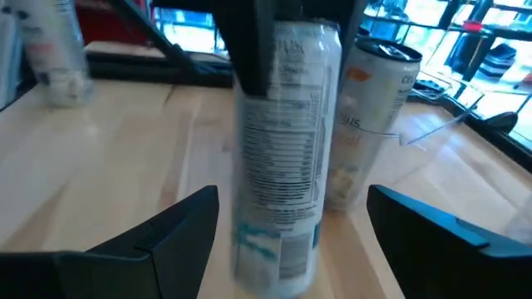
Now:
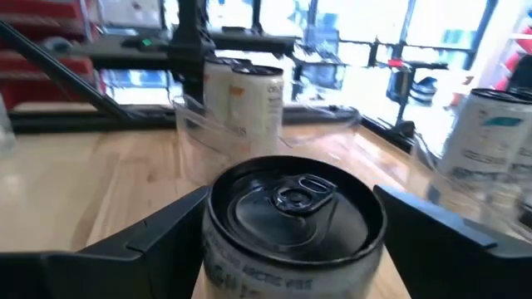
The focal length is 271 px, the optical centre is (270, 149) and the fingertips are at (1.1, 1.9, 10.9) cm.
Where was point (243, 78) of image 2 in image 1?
[373, 61]
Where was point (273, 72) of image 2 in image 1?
[412, 58]
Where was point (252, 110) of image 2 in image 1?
[375, 100]
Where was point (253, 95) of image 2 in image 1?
[382, 84]
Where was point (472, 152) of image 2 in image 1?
out of view
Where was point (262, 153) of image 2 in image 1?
[368, 150]
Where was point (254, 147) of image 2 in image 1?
[363, 142]
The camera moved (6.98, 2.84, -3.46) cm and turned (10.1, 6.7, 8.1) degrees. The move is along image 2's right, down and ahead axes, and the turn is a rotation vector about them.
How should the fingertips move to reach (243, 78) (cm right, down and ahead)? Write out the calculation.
In image 1: (373, 61)
Lens distortion: small
Without the rotation = (373, 61) rotated by (-10.1, -6.7, -8.1) degrees = (326, 103)
Parallax in x = 326 − 243 = 83 px
Pixels from centre = 326 − 270 = 56 px
Depth = (focal length × move right − pixels from centre × move ahead) / parallax = (271 × 6.98 − 56 × (-3.46)) / 83 = (1891.58 − (-193.76)) / 83 = 2085.34 / 83 = 25.1 cm
Right of the camera = (x − centre x) × depth / focal length = (243 − 270) × 25.1 / 271 = -2.5 cm
Down from the camera = (y − centre y) × depth / focal length = (78 − 149) × 25.1 / 271 = -6.6 cm
From the fingertips = (right, down, depth) − fingertips = (-2.5, -6.6, 25.1) − (1.1, 1.9, 10.9) = (-3.6, -8.5, 14.2) cm
Would the fingertips close on that exact spot? no
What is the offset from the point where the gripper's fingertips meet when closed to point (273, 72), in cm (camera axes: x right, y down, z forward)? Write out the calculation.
In image 1: (412, 58)
Lens distortion: small
Without the rotation = (412, 58) rotated by (-10.1, -6.7, -8.1) degrees = (359, 97)
Parallax in x = 359 − 273 = 86 px
Pixels from centre = 359 − 270 = 89 px
Depth = (focal length × move right − pixels from centre × move ahead) / parallax = (271 × 6.98 − 89 × (-3.46)) / 86 = (1891.58 − (-307.94)) / 86 = 2199.52 / 86 = 25.6 cm
Right of the camera = (x − centre x) × depth / focal length = (273 − 270) × 25.6 / 271 = 0.3 cm
Down from the camera = (y − centre y) × depth / focal length = (72 − 149) × 25.6 / 271 = -7.3 cm
From the fingertips = (right, down, depth) − fingertips = (0.3, -7.3, 25.6) − (1.1, 1.9, 10.9) = (-0.8, -9.2, 14.7) cm
Would the fingertips close on that exact spot? no
